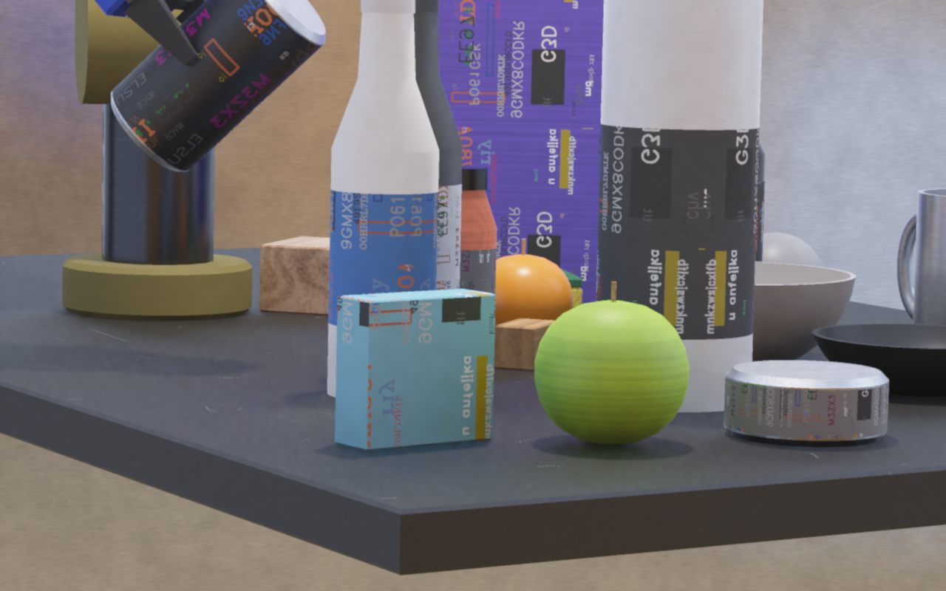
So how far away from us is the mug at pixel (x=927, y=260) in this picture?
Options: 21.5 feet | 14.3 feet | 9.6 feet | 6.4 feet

6.4 feet

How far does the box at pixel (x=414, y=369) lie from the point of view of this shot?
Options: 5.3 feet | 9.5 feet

5.3 feet

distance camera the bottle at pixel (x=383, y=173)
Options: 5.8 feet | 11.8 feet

5.8 feet

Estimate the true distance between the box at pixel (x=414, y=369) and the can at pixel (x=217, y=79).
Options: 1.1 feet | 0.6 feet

1.1 feet

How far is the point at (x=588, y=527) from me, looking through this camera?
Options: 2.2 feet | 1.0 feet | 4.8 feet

4.8 feet

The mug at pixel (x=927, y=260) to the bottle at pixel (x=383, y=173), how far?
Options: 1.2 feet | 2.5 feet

1.2 feet

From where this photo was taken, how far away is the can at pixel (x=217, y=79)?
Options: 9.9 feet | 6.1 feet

6.1 feet

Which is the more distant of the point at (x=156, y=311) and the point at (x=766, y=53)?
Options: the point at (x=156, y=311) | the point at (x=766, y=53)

the point at (x=766, y=53)

